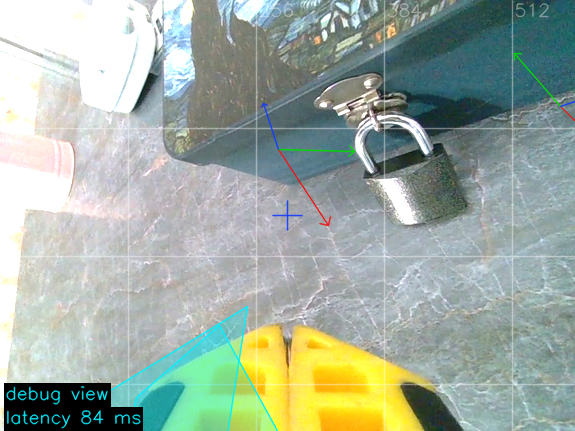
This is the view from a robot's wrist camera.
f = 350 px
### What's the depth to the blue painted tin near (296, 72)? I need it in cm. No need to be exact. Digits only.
11

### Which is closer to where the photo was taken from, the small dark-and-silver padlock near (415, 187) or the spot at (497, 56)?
spot at (497, 56)

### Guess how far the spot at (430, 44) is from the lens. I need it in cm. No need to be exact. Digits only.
9

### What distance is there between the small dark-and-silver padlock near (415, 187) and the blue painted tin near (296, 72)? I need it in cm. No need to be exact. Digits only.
6

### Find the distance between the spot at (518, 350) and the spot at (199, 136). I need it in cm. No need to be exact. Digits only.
14

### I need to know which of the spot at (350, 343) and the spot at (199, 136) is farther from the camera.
spot at (350, 343)

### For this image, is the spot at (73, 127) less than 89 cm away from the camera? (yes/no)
yes

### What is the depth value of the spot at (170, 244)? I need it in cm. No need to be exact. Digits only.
27

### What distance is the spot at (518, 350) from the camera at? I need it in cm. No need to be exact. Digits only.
12

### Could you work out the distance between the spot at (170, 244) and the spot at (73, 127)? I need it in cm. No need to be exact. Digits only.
29

